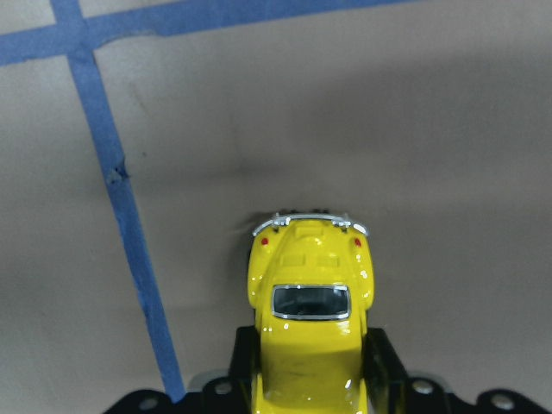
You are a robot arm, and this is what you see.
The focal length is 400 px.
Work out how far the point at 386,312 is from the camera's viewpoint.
165 mm
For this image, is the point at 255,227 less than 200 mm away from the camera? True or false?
true
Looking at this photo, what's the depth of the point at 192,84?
140 mm
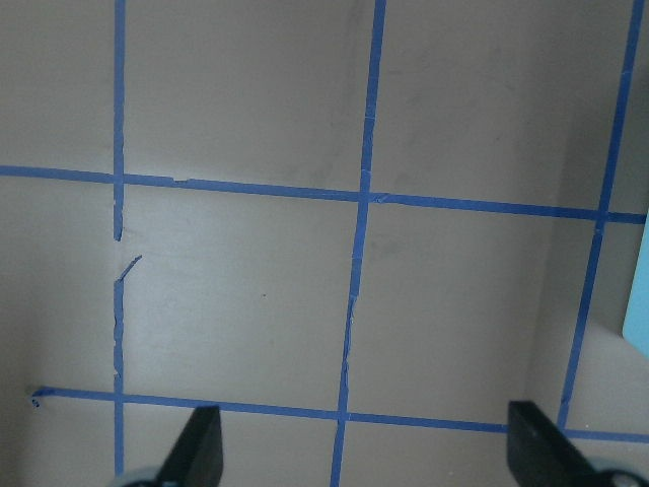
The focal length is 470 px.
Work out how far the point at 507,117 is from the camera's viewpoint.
453 mm
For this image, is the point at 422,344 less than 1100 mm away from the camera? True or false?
true
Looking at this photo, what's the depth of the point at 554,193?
466 mm
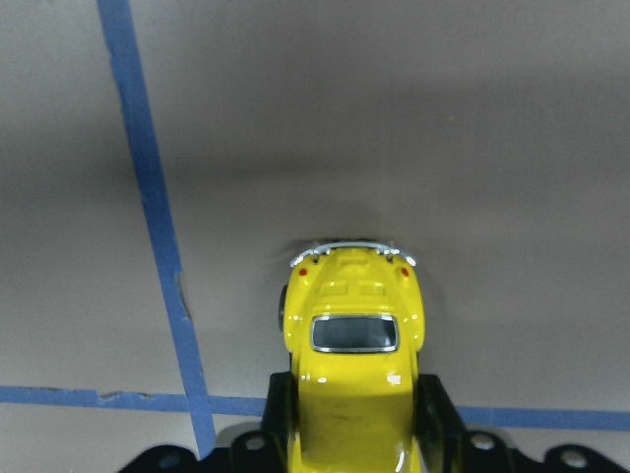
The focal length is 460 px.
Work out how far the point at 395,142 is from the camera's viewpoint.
144 mm
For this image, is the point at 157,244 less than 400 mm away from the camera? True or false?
true
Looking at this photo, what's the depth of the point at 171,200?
162 mm
